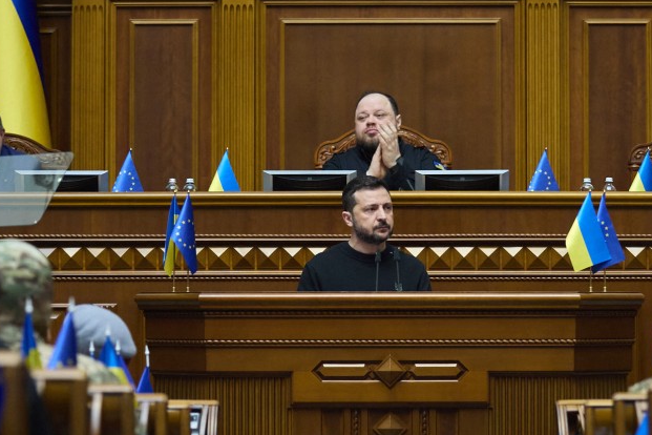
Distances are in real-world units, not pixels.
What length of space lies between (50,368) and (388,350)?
145 inches

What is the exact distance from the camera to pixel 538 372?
10364 millimetres

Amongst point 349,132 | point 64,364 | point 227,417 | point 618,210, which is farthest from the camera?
point 349,132

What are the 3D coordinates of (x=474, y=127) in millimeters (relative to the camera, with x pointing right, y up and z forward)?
(896, 543, 18479)

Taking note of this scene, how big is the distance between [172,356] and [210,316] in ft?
0.71

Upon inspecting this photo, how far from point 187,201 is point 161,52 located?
6.07 meters

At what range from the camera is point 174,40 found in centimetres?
1873

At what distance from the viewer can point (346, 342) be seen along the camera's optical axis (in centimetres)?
1035

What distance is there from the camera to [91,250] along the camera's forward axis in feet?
44.4

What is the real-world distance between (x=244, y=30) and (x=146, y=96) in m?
0.74

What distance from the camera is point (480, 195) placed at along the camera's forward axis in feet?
44.5

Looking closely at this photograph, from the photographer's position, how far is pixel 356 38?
18619 mm

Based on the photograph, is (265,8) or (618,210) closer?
(618,210)

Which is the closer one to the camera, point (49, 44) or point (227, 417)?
point (227, 417)

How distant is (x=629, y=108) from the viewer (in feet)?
61.1

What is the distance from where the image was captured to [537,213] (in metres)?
13.6

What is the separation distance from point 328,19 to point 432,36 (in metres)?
0.64

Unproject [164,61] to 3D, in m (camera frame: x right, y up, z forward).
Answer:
(-0.99, 0.96, 18.75)

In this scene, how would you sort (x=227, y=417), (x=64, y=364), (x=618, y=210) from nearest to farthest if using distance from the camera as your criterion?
(x=64, y=364), (x=227, y=417), (x=618, y=210)

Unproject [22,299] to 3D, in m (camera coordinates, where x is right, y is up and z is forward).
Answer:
(-0.64, -0.17, 6.49)

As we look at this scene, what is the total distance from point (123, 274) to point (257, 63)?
5.24m

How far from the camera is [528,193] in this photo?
1366 centimetres
